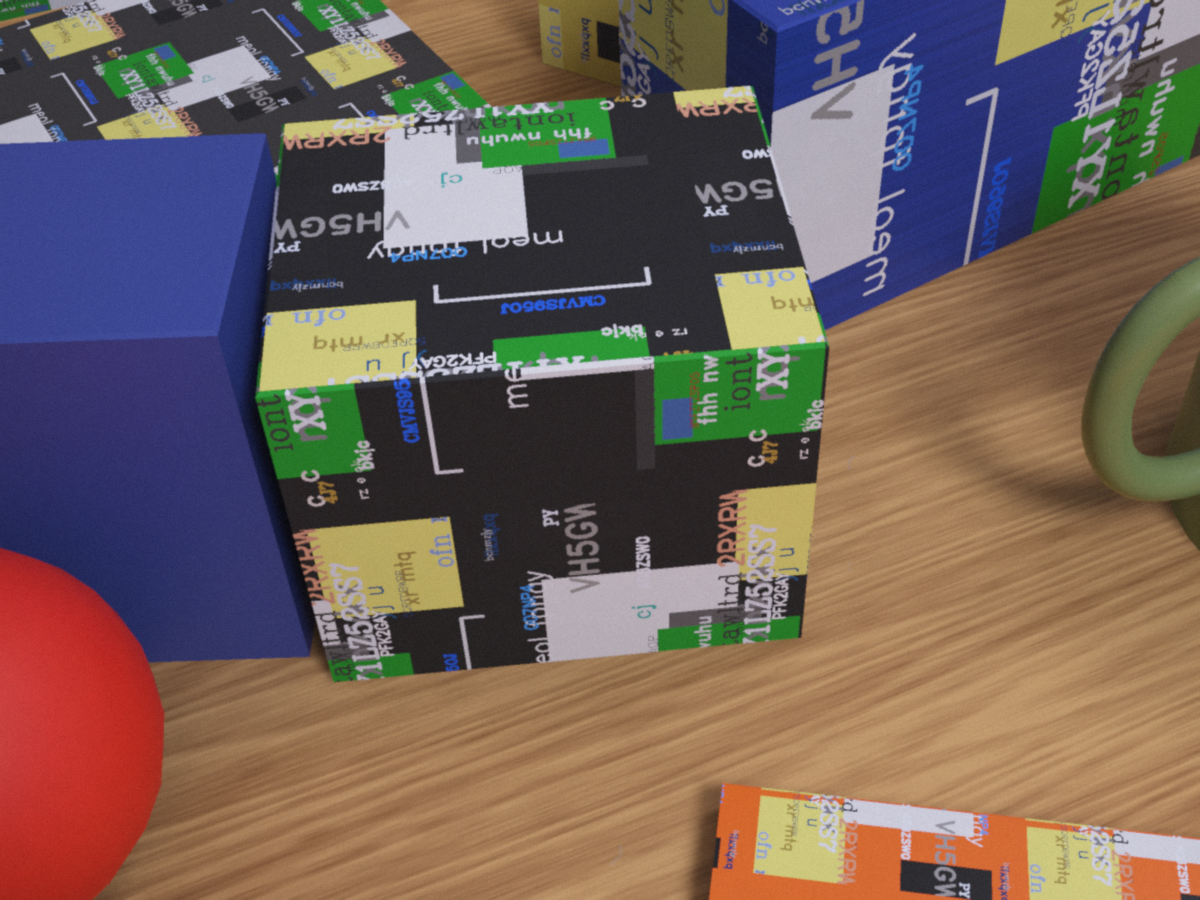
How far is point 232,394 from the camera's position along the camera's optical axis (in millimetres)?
280

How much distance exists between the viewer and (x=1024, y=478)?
369 mm

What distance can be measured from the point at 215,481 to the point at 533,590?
0.224 ft

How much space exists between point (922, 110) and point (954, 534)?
0.105m

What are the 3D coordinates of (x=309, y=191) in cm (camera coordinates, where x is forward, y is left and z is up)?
(31.2, 6.0, 5.3)

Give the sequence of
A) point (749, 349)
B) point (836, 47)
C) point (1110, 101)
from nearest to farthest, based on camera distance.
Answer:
point (749, 349), point (836, 47), point (1110, 101)

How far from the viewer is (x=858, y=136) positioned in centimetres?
36.7

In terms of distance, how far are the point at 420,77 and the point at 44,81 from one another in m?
0.111

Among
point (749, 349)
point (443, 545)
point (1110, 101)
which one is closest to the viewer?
point (749, 349)

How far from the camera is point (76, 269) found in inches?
11.15

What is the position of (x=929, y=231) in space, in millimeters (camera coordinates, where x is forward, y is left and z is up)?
(406, -88, 58)

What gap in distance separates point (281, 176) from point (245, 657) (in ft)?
0.347

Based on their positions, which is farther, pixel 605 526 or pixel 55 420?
pixel 605 526

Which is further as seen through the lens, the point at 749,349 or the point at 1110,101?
the point at 1110,101

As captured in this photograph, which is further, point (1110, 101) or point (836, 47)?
point (1110, 101)

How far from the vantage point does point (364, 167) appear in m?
0.318

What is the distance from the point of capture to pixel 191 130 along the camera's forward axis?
42.6 centimetres

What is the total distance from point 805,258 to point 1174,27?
12.4cm

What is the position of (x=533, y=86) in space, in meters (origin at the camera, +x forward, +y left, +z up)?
(0.497, 0.022, 0.119)

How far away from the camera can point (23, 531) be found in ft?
1.005

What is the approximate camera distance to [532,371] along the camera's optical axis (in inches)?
10.74

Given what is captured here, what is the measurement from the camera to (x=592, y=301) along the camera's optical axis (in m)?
0.285

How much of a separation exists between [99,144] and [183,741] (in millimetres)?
126
